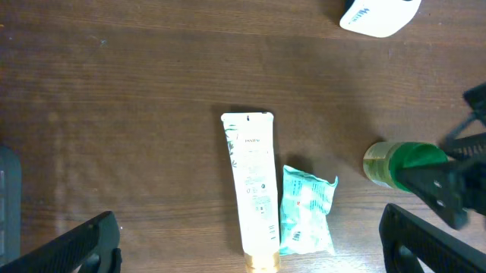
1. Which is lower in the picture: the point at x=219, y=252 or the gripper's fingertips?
the point at x=219, y=252
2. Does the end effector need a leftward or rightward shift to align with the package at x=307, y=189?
right
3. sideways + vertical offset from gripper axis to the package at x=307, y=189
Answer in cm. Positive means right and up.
8.6, -13.7
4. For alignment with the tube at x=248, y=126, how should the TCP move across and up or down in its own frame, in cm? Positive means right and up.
0.7, -6.4
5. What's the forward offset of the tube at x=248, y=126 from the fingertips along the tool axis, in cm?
24.1
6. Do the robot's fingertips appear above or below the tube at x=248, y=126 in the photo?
below
